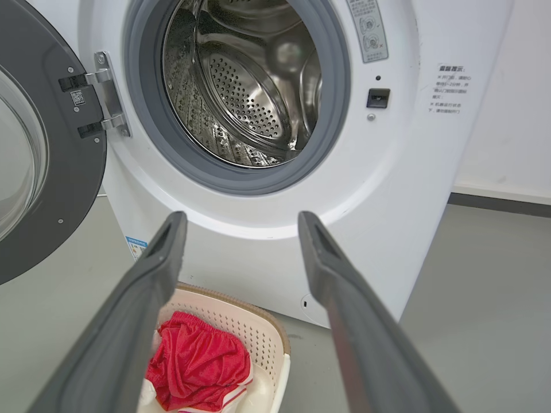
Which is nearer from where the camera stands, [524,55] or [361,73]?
[361,73]

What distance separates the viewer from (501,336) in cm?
63.0

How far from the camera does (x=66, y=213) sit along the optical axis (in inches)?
17.35

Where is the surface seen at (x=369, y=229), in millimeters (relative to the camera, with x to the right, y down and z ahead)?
(133, 33, 432)

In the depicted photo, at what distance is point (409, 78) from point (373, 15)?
0.246 ft

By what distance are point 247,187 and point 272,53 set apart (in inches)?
16.76

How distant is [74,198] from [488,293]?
2.979 ft

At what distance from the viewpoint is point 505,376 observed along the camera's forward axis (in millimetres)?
565

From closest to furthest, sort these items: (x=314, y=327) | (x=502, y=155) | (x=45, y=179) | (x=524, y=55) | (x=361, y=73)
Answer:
(x=361, y=73)
(x=45, y=179)
(x=314, y=327)
(x=524, y=55)
(x=502, y=155)

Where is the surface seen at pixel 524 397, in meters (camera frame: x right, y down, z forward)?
(0.441, 0.339, 0.534)

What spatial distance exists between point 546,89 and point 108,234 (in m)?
1.316

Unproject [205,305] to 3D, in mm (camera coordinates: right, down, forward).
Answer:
(-136, 192, 539)

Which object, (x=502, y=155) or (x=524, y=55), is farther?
(x=502, y=155)

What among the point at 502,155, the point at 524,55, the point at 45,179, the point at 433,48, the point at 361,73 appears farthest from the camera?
the point at 502,155

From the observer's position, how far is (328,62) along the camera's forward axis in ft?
1.105

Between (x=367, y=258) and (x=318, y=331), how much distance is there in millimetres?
258

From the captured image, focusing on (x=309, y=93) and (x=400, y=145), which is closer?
(x=400, y=145)

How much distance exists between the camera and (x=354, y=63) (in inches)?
13.09

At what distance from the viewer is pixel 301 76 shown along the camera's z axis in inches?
28.56

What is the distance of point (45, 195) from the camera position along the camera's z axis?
402 millimetres

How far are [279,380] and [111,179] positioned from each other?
48.4 cm

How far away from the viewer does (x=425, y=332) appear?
63.9 centimetres

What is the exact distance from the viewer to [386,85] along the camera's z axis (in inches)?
13.23
